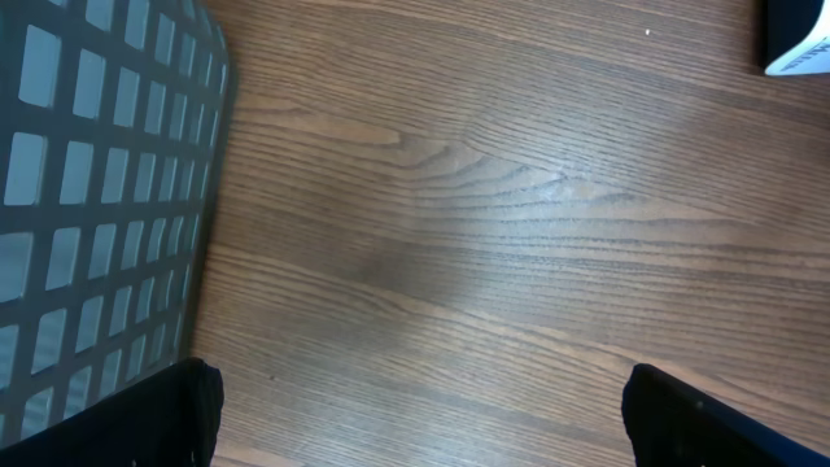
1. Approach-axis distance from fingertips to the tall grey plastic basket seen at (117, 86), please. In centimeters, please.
13.0
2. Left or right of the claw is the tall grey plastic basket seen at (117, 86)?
left
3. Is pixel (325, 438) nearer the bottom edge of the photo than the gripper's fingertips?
yes
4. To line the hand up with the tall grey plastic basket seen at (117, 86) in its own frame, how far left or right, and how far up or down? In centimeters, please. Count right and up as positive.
-13.6, 4.9
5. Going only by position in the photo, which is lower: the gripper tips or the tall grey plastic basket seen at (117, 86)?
the gripper tips
